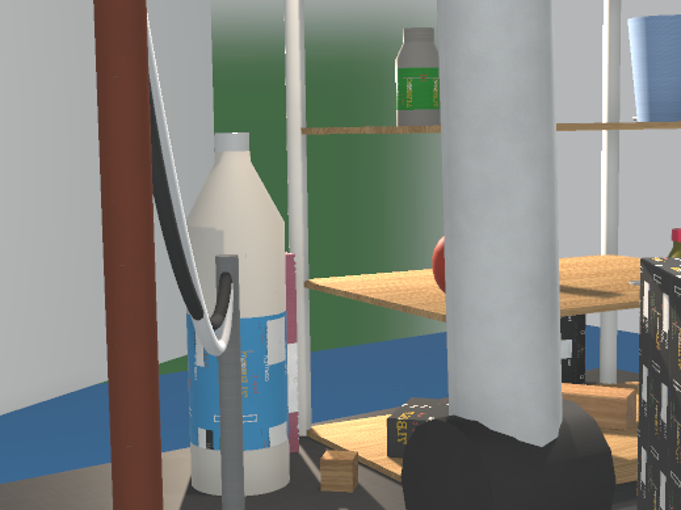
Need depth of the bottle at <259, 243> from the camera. 98.3cm
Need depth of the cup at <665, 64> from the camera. 114.4cm
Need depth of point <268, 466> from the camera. 100.6cm
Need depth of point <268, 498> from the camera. 99.1cm
